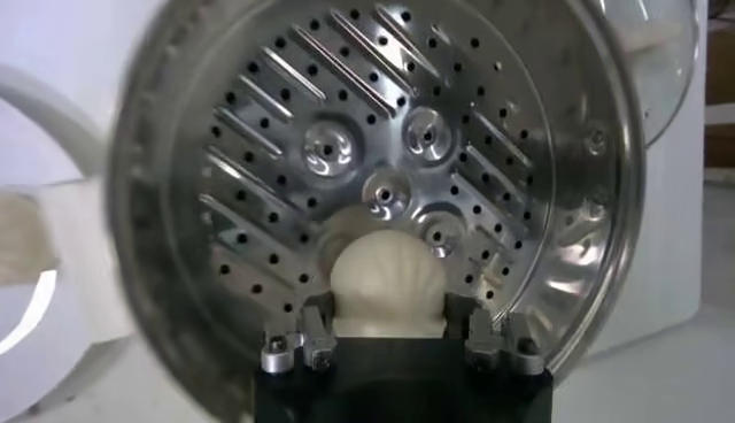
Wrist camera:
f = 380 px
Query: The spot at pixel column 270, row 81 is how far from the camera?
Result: 23.3 centimeters.
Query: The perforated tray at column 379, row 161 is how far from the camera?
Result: 25.9 centimeters.
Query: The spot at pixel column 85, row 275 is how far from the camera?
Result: 18.6 centimeters.
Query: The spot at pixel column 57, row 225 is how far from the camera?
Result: 18.1 centimeters.
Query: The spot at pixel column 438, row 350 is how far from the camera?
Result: 16.1 centimeters.
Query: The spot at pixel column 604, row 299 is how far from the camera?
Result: 24.6 centimeters.
